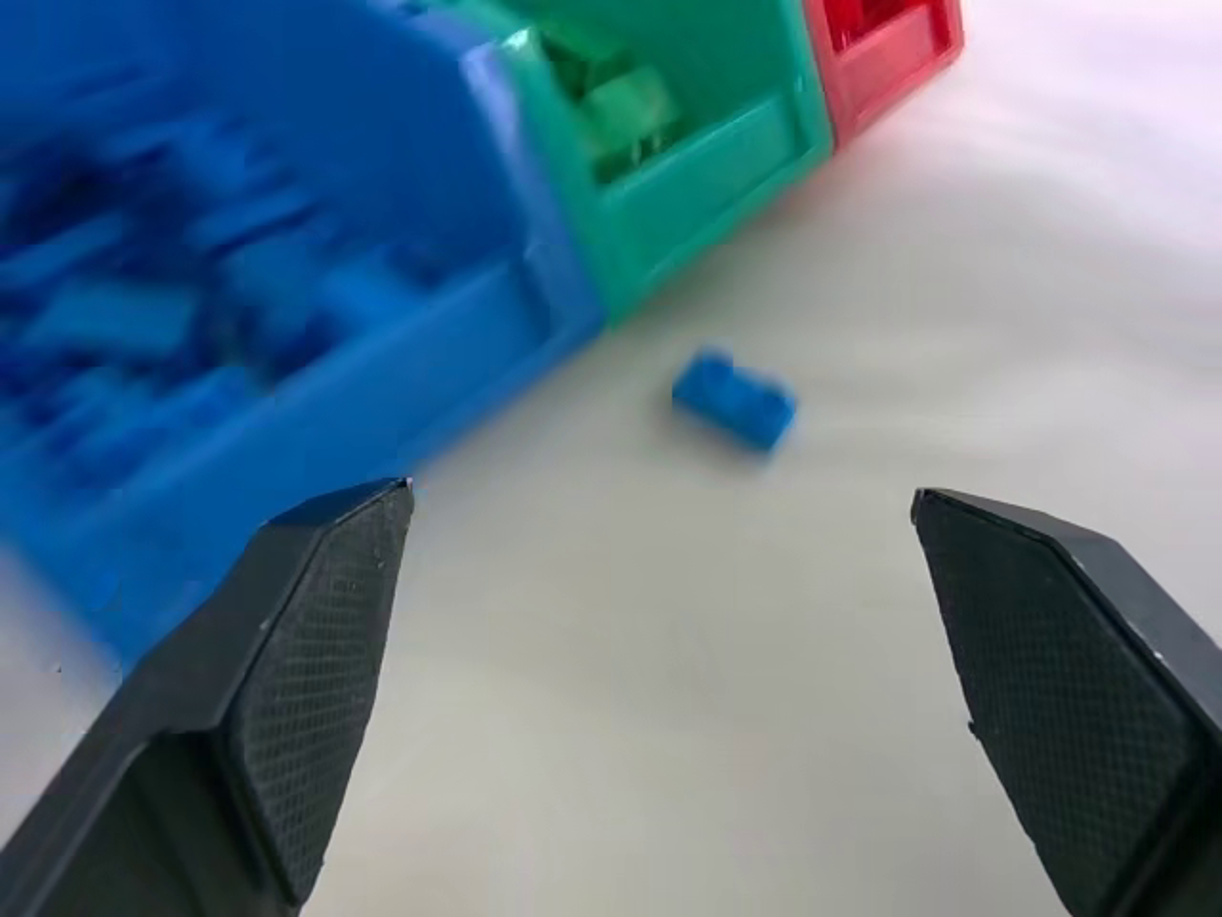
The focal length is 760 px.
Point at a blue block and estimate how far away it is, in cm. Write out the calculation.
Location: (734, 398)
Edges: (686, 370), (785, 427)
Size in pixels = √((785 - 686)² + (427 - 370)²) = 114 px
True size ≈ 2.9 cm
Distance = focal length × true size / size in pixels = 760 × 2.9 / 114 = 19.3 cm
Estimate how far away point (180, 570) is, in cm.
12.1
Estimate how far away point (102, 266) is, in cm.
19.5
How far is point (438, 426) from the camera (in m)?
0.150
